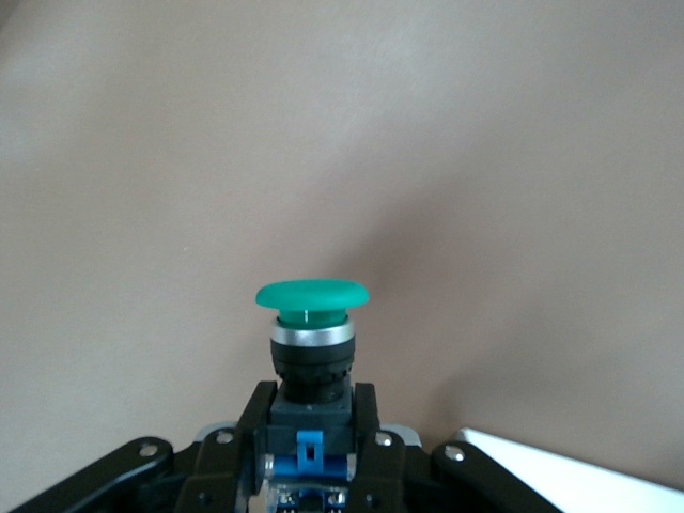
What depth would a depth sensor at the camera report for pixel (274,72), in inches? Answer: 13.8 inches
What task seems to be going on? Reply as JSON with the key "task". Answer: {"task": "gripping or holding a push button"}
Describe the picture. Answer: A black gripper is around a green mushroom-shaped push button with a silver ring and a black and blue base, in front of a plain beige-grey surface.
How far apart are the button at (311,322) and pixel (274,72) in real space, point to point, in inches? Answer: 10.9 inches
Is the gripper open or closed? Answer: Closed around an object
Find the distance between pixel (195,385) and the camera. Measure in inches. Answer: 17.5 inches
